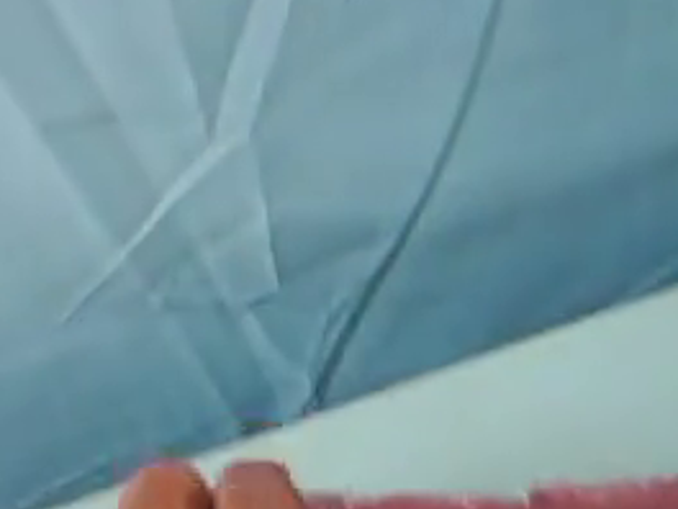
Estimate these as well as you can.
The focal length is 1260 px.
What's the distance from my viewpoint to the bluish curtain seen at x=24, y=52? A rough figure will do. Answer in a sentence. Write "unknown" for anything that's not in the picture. Seen from the camera, the bluish curtain seen at x=24, y=52 lies at a depth of 11 inches.
